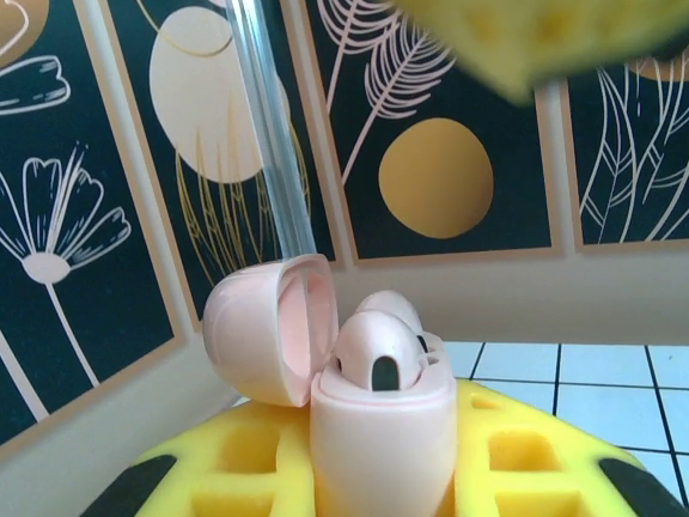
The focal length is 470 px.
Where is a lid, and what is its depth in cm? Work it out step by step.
Pixel: (269, 320)
Edges: (260, 265), (284, 405)
Size in pixels = √((284 - 260)² + (405 - 265)²) = 142 px
Physical size ≈ 2.1 cm
Distance from the camera = focal length × physical size / size in pixels = 470 × 2.1 / 142 = 7.0 cm
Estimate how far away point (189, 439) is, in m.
0.066
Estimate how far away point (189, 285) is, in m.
0.617
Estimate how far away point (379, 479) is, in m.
0.057
